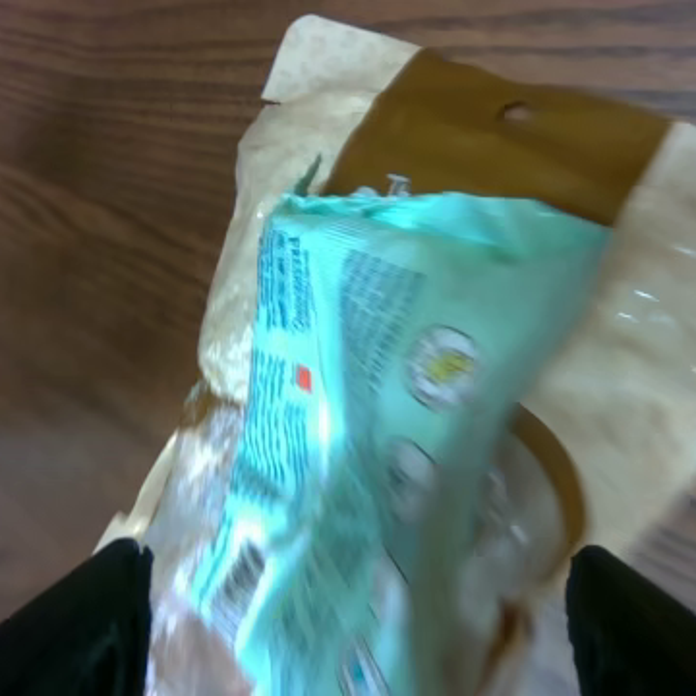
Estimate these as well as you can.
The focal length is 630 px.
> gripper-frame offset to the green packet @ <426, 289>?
right by 0.3 in, up by 1.4 in, forward by 1.2 in
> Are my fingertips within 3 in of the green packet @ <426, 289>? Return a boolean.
true
